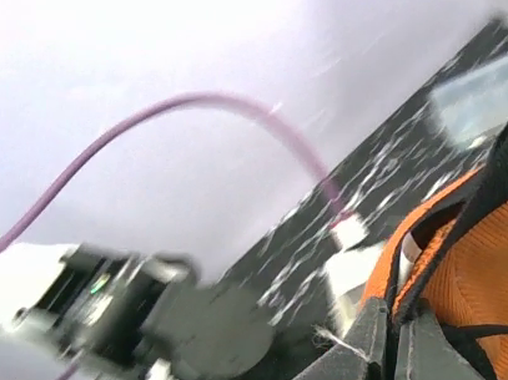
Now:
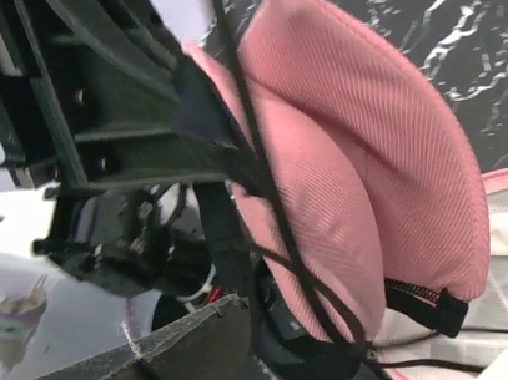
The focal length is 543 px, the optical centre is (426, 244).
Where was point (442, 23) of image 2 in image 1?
hidden
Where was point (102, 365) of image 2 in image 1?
on the gripper
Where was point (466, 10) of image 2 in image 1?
hidden
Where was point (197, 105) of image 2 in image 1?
moved
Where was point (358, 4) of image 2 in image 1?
hidden
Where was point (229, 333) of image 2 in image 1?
on the gripper
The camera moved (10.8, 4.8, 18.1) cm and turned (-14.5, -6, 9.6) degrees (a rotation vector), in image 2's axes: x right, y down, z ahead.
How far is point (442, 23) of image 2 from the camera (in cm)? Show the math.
Match in image 1: hidden, so can't triangulate
Depth ≈ 47.4 cm
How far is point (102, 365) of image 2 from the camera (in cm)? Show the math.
Match in image 1: it moves with the camera, so can't triangulate
Depth ≈ 9.3 cm
